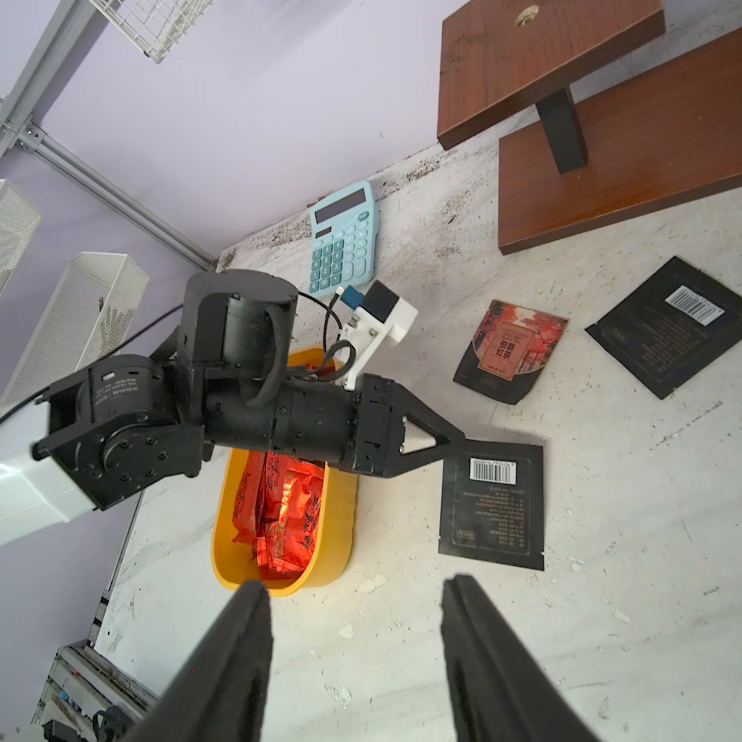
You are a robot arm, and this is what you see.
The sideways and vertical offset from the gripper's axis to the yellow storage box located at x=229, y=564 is 13.6 cm left and 29.7 cm down.
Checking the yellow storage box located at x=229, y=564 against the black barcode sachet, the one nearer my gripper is the black barcode sachet.
